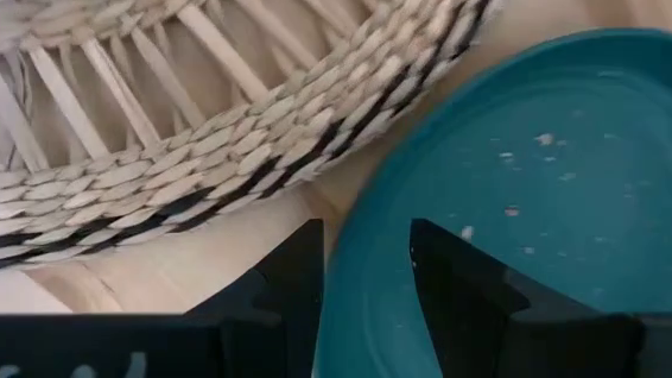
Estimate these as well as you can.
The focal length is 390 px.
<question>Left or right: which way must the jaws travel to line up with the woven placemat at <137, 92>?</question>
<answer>Left</answer>
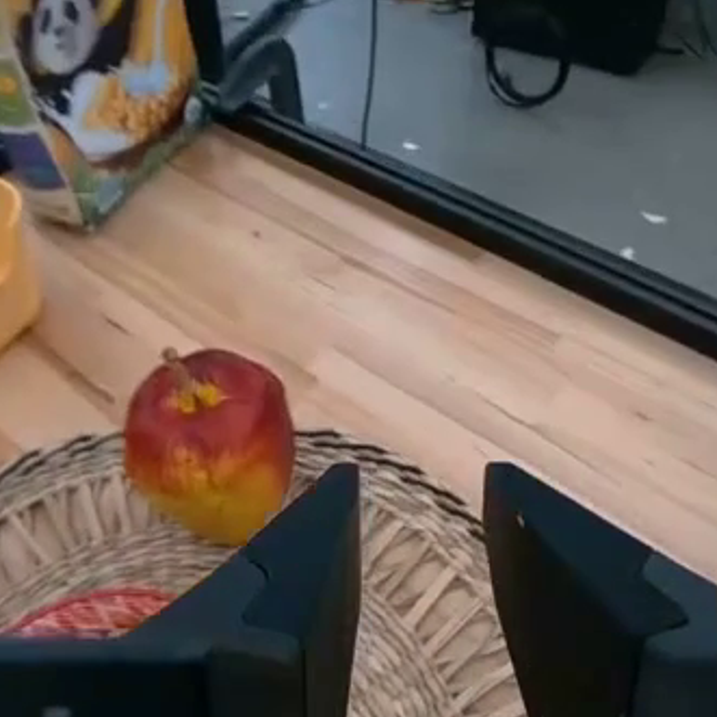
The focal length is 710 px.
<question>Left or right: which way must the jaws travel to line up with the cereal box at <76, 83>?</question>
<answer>Left</answer>
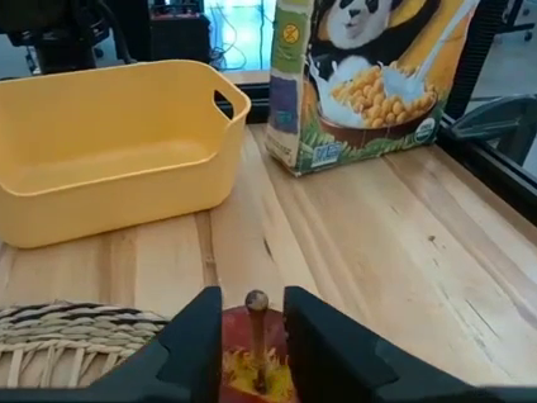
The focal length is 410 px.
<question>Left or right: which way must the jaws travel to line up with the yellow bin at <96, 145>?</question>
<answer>Left</answer>
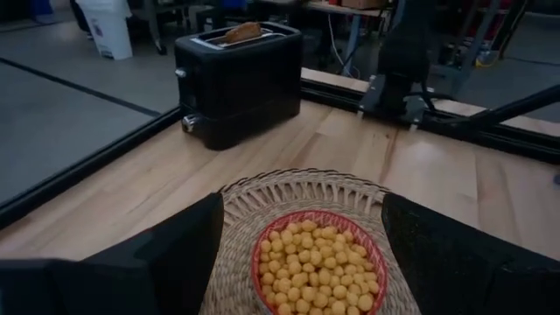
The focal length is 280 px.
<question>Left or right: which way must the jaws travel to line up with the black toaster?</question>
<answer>Left</answer>
